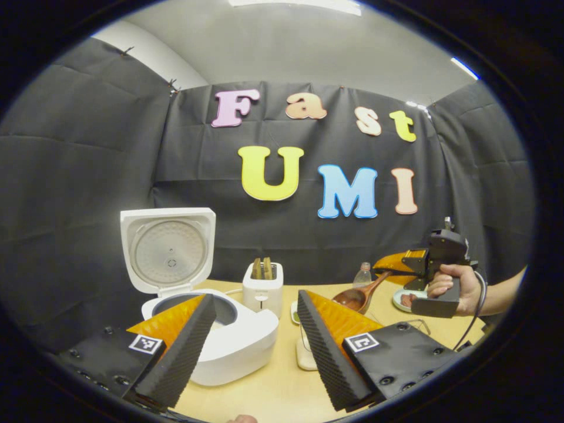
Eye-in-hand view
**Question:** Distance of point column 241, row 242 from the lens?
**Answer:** 97.9 centimeters

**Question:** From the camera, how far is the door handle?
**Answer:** Can't see any door handle

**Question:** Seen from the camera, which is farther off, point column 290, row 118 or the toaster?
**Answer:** Point column 290, row 118

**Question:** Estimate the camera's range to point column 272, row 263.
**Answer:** 76.8 centimeters

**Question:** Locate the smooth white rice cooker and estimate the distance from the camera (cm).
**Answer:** column 223, row 346, 22.2 centimeters

